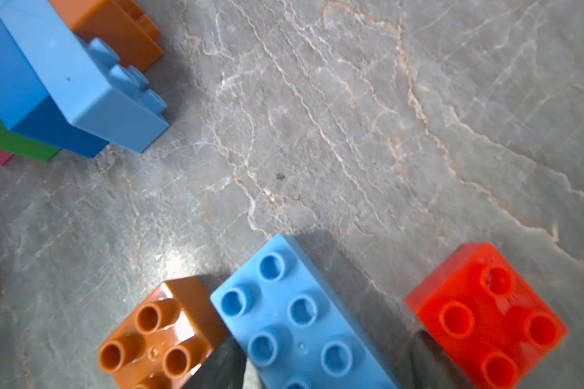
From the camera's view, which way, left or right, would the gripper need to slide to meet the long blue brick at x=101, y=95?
Left
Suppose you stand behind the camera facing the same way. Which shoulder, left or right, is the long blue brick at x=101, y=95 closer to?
Left
